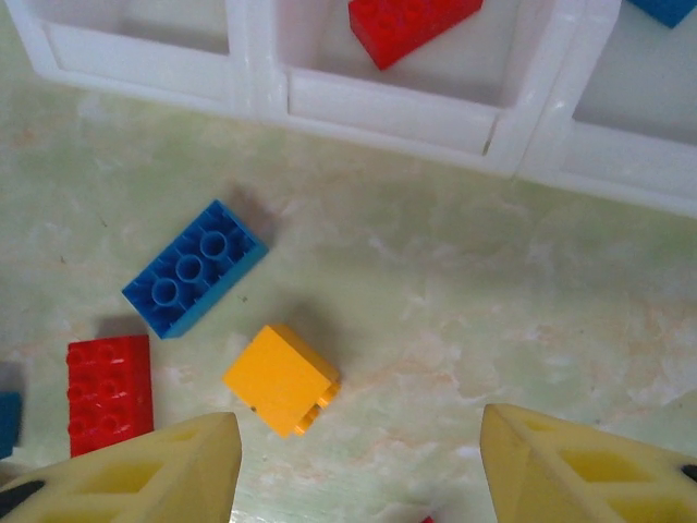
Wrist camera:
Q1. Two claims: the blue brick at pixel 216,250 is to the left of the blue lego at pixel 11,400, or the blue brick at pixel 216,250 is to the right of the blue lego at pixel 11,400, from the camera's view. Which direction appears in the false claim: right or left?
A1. left

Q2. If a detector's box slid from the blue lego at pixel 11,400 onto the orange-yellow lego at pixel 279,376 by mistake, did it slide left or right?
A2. right

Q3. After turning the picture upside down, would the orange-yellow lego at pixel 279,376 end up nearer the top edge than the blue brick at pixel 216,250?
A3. yes

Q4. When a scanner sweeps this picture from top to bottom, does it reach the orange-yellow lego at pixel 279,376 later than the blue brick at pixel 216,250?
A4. yes

